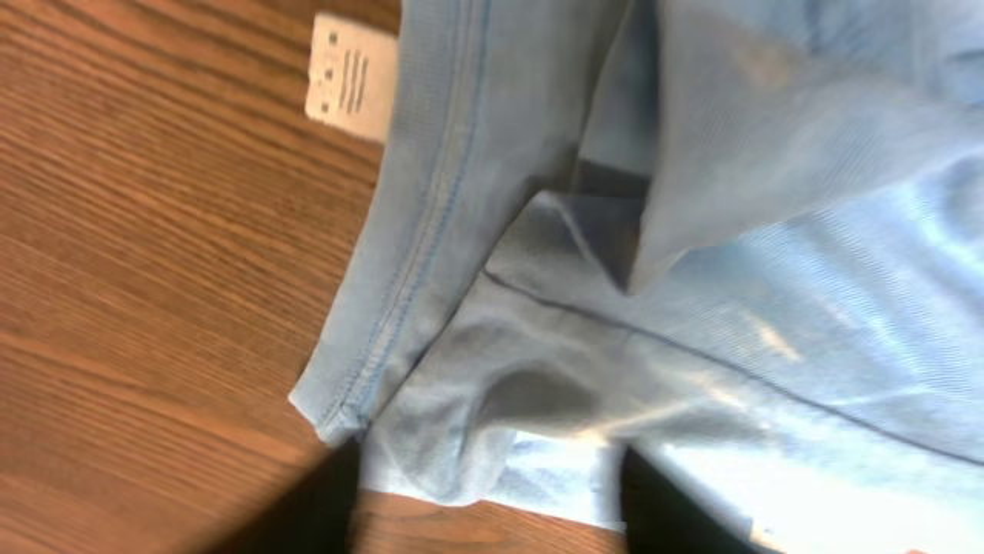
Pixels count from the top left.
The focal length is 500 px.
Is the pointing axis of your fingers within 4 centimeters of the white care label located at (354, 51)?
no
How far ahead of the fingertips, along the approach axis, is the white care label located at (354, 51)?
approx. 2.5 inches
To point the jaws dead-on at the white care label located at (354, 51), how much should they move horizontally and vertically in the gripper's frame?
1.3 inches left, 2.7 inches up
